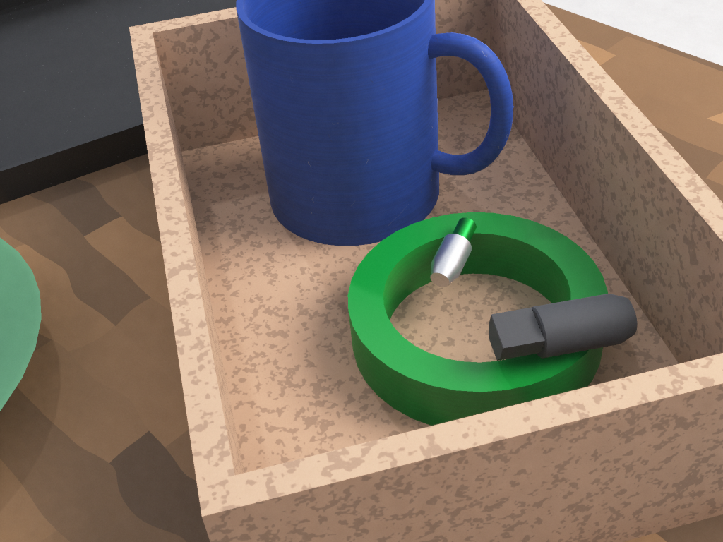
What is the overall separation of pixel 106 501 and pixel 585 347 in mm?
188

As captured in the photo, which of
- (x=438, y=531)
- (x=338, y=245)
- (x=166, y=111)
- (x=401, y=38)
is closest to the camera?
(x=438, y=531)

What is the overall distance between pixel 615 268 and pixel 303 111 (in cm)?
15.5

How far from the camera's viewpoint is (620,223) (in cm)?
40.9

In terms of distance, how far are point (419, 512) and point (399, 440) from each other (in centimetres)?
2.7

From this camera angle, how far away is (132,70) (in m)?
0.59

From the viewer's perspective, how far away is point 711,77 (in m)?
0.54

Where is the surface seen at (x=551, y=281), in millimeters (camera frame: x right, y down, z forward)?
(81, 5, 407)

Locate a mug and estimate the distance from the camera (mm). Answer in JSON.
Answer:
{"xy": [358, 112], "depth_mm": 404}

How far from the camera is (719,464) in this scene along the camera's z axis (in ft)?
1.02

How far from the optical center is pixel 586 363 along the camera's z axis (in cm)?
36.4

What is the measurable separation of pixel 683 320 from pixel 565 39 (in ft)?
0.48

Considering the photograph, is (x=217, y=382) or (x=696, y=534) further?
(x=696, y=534)

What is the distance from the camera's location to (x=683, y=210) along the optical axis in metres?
0.35

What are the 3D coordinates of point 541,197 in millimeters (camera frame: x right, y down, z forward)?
(89, -36, 469)

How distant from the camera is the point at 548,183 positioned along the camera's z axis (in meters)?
0.48

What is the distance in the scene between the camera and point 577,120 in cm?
43.0

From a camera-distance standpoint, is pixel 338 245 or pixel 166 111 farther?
pixel 338 245
